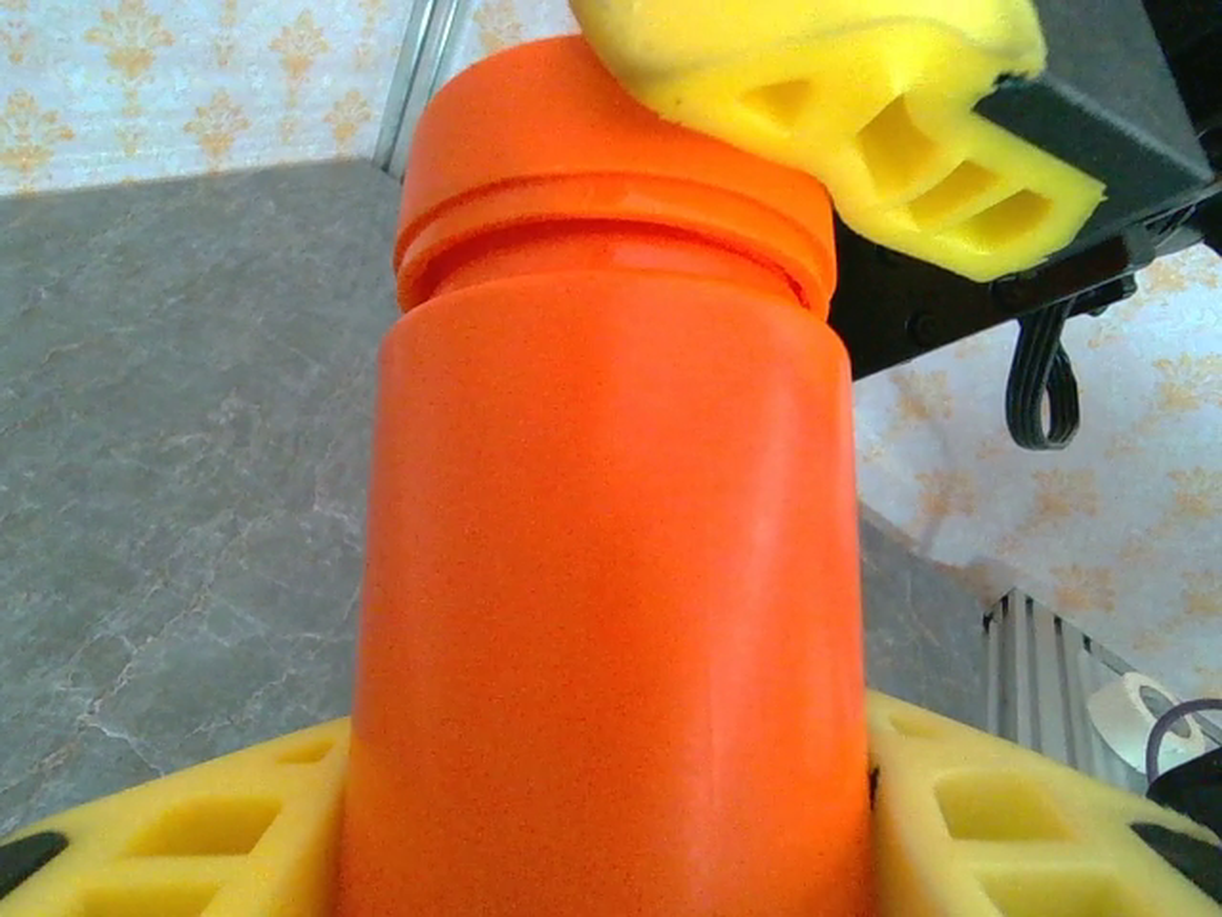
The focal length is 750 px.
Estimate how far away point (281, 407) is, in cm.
44.2
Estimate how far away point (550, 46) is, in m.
0.07
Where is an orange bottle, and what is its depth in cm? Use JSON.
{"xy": [608, 717], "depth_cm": 5.7}
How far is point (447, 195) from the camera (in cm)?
6.9
